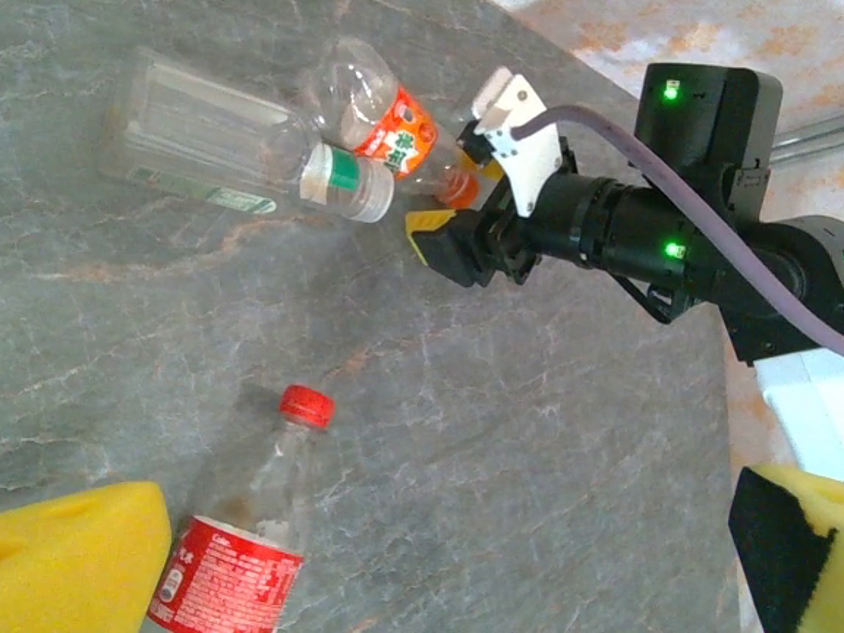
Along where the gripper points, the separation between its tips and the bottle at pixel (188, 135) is 221 millimetres.
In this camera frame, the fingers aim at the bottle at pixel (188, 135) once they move up.
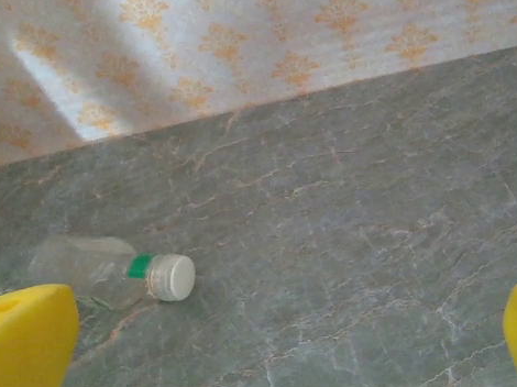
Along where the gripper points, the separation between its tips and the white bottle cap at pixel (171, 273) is 219 millimetres.
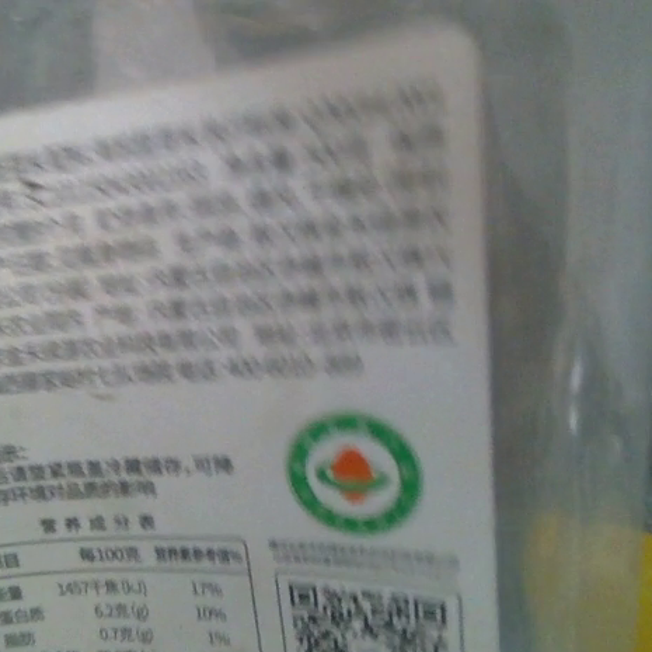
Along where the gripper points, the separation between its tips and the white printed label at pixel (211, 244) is 28 millimetres.
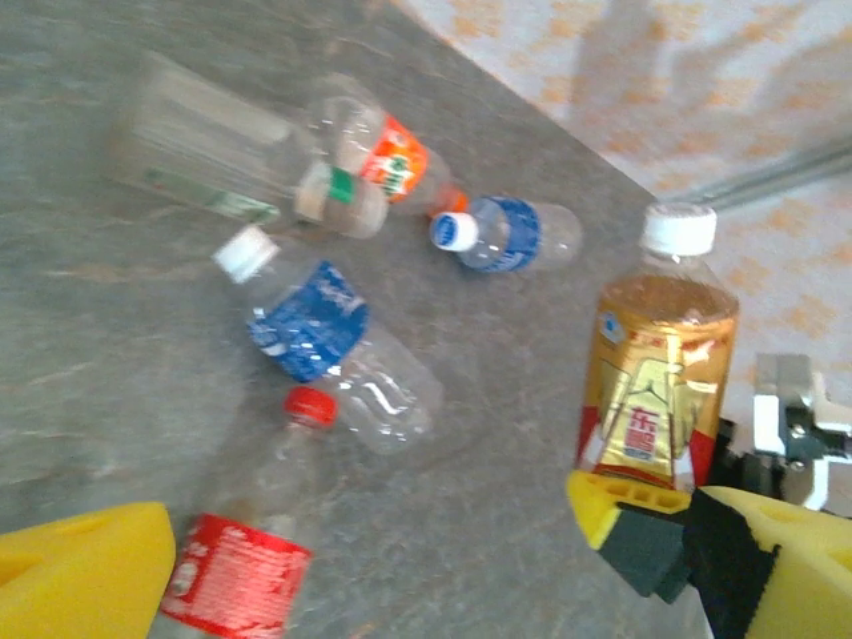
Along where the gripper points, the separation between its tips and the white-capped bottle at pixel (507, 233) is 344 millimetres.
